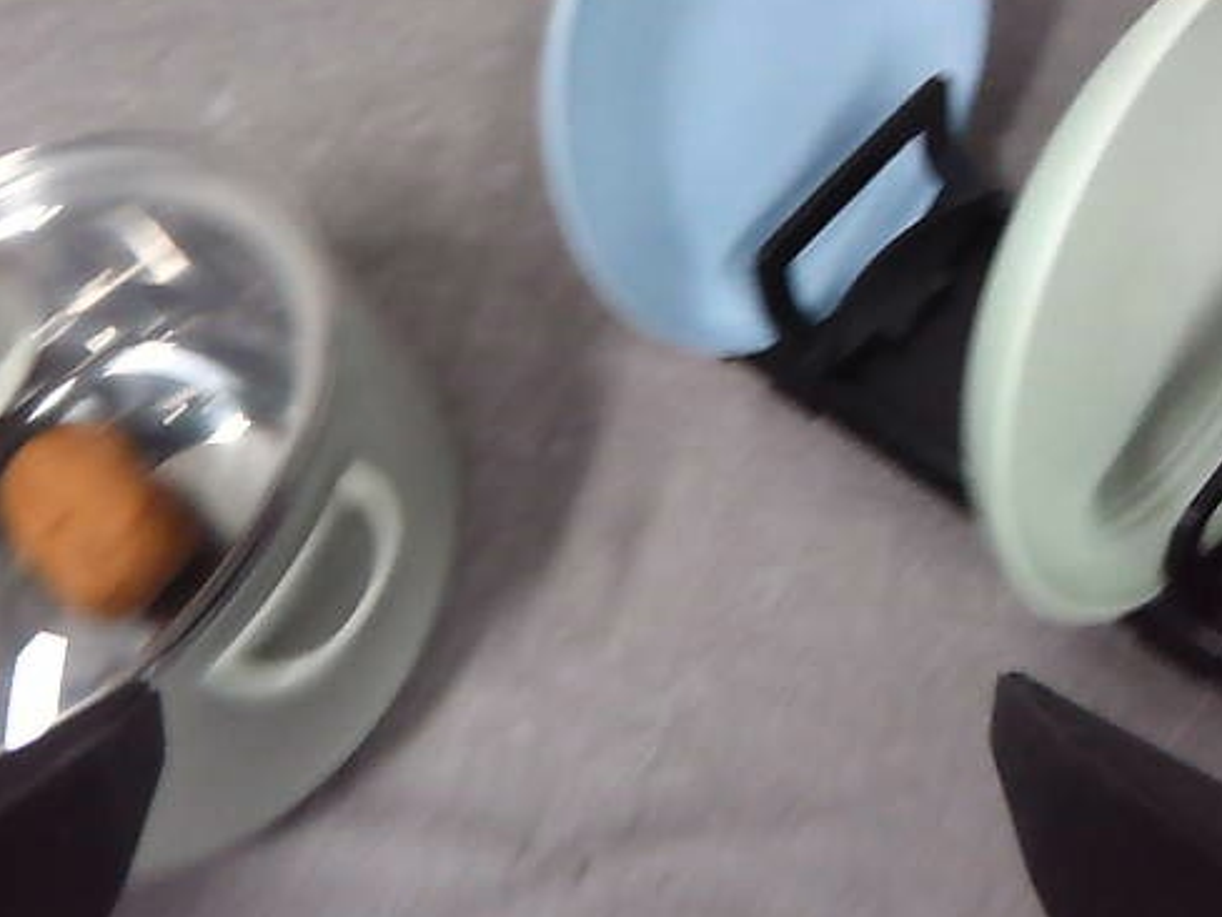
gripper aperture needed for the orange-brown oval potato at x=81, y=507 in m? I'd estimate 0.052m.
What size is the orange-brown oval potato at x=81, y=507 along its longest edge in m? 0.076m.
